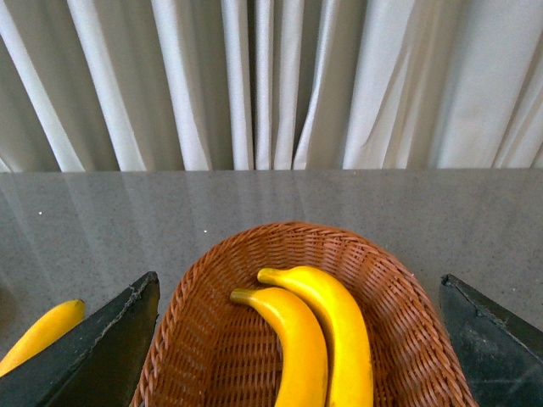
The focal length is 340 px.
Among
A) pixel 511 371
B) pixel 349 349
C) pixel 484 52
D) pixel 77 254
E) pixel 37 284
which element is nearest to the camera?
pixel 511 371

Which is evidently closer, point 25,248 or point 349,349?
point 349,349

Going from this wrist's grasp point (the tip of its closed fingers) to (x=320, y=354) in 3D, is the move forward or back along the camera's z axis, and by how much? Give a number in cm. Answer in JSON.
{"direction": "forward", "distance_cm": 17.9}

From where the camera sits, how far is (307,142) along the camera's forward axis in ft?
2.073

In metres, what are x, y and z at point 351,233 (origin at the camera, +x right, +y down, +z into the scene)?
(0.091, 0.030, 0.386)

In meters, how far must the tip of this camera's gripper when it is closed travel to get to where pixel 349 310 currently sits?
0.235

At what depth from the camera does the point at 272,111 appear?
0.609 m

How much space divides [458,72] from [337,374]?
530 mm

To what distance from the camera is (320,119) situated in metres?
0.617

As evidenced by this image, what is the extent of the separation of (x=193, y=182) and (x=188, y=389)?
0.418m

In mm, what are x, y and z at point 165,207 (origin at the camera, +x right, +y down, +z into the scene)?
(-178, 0, 570)

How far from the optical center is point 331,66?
560 millimetres

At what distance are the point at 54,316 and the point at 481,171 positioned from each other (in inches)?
28.92

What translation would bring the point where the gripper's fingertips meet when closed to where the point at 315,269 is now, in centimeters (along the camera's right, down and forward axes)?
(3.9, 4.4, 26.3)

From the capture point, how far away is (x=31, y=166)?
0.710 metres

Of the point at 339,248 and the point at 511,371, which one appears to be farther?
the point at 339,248

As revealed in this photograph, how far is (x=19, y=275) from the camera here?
439mm

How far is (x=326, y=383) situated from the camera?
0.859 feet

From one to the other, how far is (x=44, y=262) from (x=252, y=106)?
0.413 meters

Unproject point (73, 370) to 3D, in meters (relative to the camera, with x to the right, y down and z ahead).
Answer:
(-0.037, 0.030, 0.062)

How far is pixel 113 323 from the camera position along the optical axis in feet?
0.245

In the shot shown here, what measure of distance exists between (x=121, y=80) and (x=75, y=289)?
0.365m

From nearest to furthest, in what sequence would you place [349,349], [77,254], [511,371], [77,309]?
[511,371] < [349,349] < [77,309] < [77,254]

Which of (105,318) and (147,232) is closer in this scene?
(105,318)

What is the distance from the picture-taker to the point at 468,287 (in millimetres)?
91

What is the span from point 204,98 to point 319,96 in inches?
8.35

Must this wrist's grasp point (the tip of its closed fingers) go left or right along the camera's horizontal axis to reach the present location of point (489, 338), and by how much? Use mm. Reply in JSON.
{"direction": "right", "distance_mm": 44}
